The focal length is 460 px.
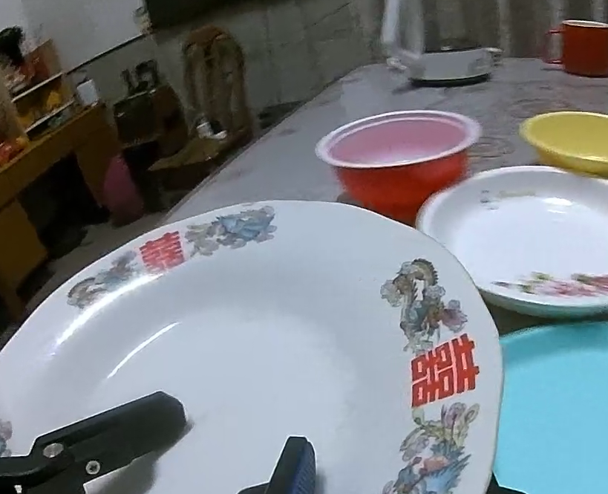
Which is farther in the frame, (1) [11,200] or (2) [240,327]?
(1) [11,200]

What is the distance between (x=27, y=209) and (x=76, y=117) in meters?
0.638

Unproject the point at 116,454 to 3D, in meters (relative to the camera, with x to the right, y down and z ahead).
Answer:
(-0.064, 0.064, 0.130)

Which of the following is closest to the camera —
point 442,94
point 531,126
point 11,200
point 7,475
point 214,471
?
point 7,475

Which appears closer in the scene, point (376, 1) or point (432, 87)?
point (432, 87)

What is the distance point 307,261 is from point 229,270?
1.51 inches

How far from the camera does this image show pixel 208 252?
20.7 centimetres

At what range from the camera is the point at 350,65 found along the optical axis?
6.686ft

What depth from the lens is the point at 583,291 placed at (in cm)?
21.1

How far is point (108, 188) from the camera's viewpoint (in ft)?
8.652

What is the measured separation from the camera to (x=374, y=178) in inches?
12.11

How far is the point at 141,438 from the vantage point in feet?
0.457

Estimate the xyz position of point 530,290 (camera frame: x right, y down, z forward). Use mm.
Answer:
(121, 21, 224)

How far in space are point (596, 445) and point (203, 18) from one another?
2.500 meters

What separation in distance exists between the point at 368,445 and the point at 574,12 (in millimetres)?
1910

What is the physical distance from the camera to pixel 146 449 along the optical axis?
0.468 feet

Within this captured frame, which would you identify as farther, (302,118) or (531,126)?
(302,118)

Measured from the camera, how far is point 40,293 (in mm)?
2351

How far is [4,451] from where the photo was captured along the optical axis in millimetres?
142

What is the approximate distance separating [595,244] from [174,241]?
0.242 m

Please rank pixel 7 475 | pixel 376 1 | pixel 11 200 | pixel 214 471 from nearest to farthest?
1. pixel 7 475
2. pixel 214 471
3. pixel 376 1
4. pixel 11 200

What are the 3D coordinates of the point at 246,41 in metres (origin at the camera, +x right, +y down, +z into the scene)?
(-0.323, -1.055, 2.176)

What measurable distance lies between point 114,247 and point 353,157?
2415 mm
